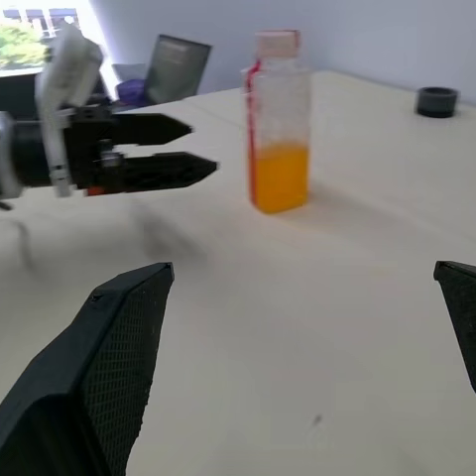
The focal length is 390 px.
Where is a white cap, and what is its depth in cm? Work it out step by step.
Pixel: (276, 44)
Edges: (277, 29), (278, 56)
Apparent size = sqrt((278 - 277)**2 + (56 - 29)**2) = 27 px
Physical size ~ 2.1 cm
Distance from the camera = focal length * physical size / apparent size = 390 * 2.1 / 27 = 30.3 cm
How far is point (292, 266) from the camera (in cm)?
31.4
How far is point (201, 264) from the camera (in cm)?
31.8
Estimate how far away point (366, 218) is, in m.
0.372
